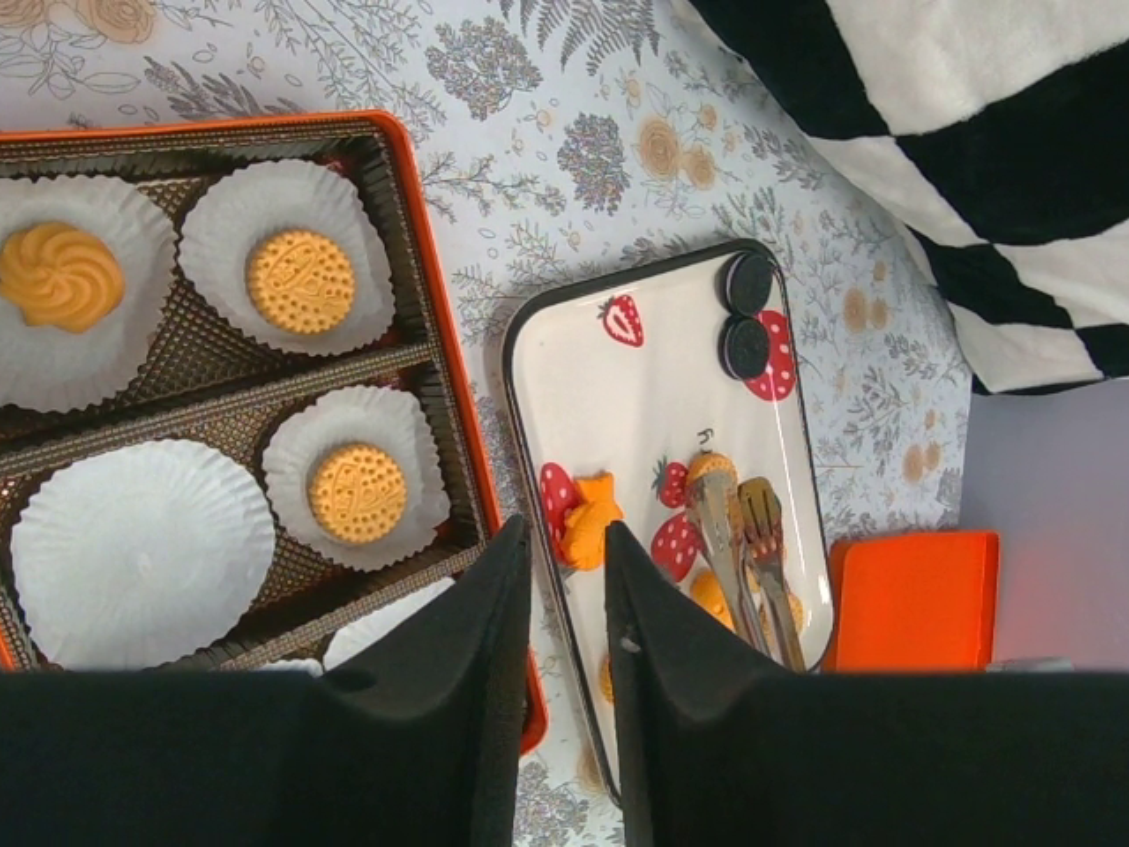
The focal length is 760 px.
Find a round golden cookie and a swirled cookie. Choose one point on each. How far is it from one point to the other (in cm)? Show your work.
Round golden cookie: pixel (299, 277), depth: about 34.6 cm
Swirled cookie: pixel (60, 277), depth: about 28.6 cm
Gap in the image plane: about 7.0 cm
Depth gap = 34.6 - 28.6 = 6.0 cm
Straight-line distance = sqrt(gap in the image plane^2 + depth gap^2) = sqrt(7.0^2 + 6.0^2) = 9.2 cm
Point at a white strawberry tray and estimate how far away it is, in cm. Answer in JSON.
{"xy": [625, 397], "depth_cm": 49.9}
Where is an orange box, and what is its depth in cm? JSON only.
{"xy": [911, 581], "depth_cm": 74.0}
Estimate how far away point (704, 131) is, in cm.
53.9
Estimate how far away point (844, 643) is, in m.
0.67
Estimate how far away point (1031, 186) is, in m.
0.50
